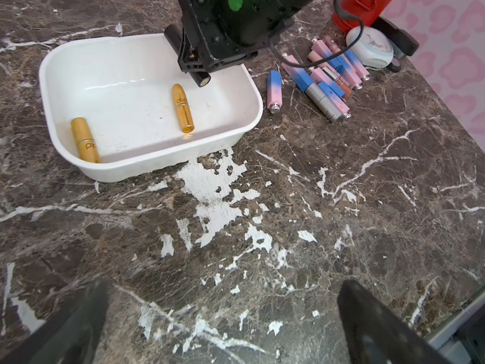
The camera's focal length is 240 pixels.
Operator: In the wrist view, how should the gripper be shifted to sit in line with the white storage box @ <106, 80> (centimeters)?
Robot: left 16.3 centimetres, then up 2.0 centimetres
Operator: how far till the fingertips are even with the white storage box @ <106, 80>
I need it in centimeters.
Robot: roughly 28.3 centimetres
